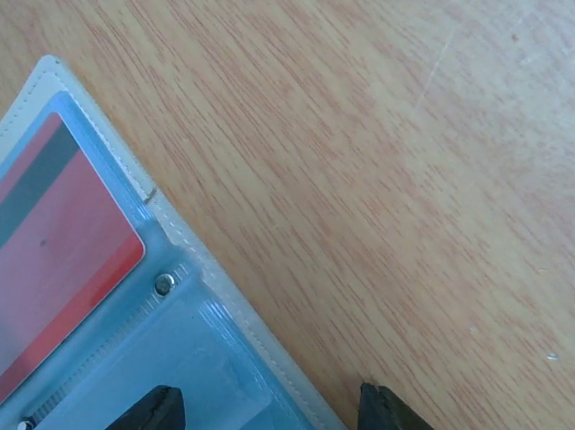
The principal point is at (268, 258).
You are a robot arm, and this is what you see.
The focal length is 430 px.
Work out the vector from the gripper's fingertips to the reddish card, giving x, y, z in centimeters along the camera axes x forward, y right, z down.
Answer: [3.5, -6.8, -3.9]
